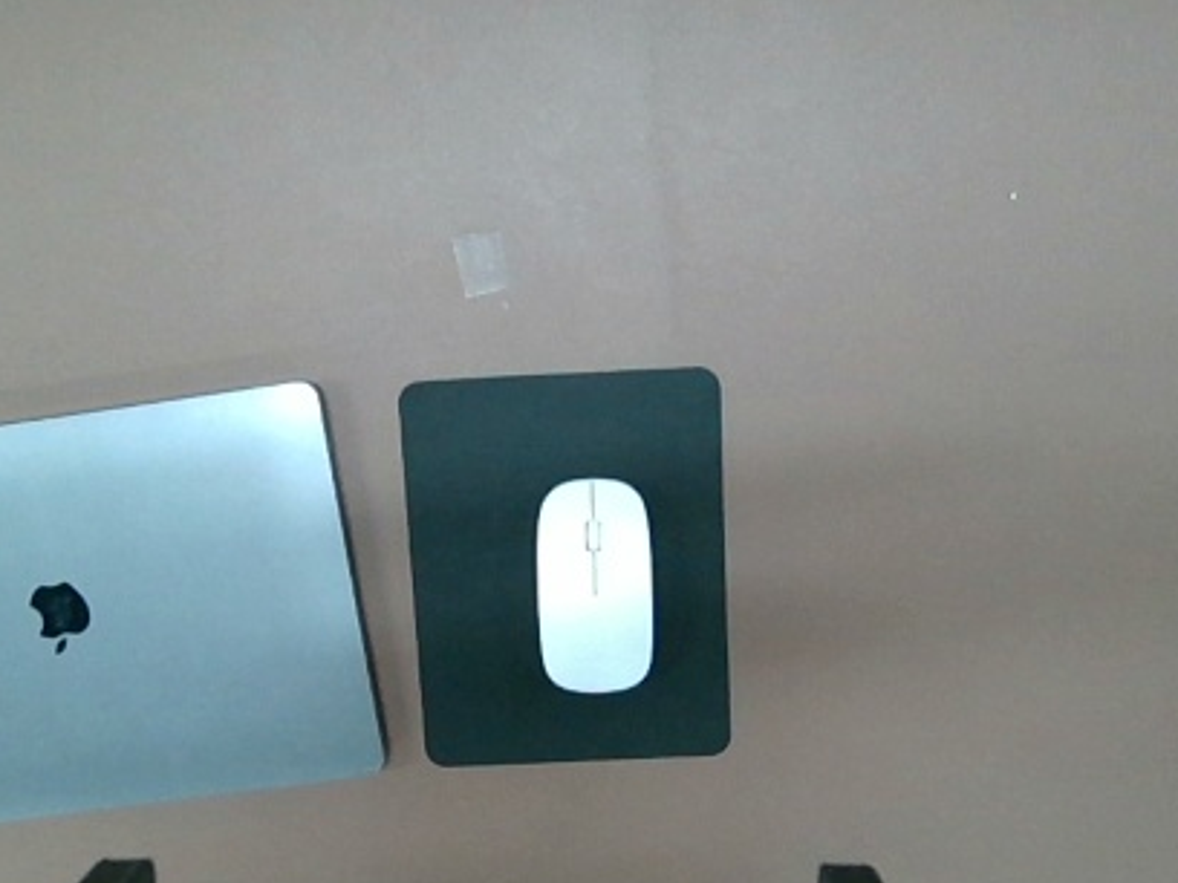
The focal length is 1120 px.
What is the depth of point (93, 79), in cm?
54.9
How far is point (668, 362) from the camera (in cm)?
56.7
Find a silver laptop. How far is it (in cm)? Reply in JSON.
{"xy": [73, 613], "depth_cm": 58.5}
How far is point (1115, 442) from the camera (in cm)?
56.9
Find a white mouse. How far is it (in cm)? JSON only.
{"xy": [593, 520], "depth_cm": 57.5}
